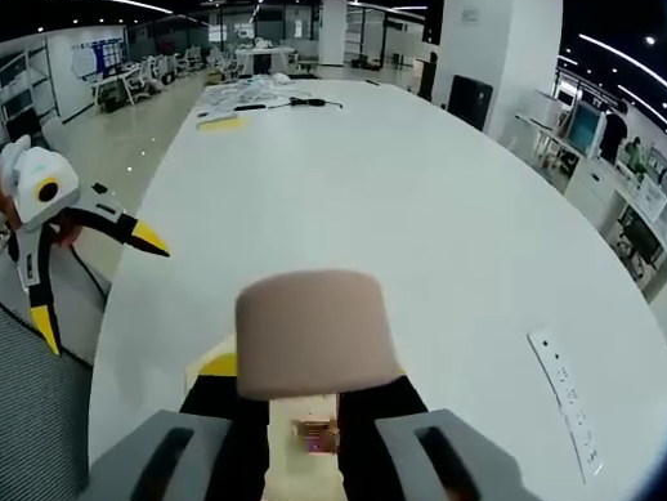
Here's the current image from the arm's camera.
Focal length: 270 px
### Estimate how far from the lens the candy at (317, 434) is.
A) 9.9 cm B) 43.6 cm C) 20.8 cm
C

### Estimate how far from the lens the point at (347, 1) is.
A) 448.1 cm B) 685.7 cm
A

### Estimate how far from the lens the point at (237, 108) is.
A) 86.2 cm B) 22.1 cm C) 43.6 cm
A

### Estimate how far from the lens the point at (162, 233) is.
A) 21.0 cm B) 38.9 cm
B

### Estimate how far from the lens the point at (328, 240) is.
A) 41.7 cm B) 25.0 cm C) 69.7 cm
A

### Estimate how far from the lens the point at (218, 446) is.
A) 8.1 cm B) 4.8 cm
B

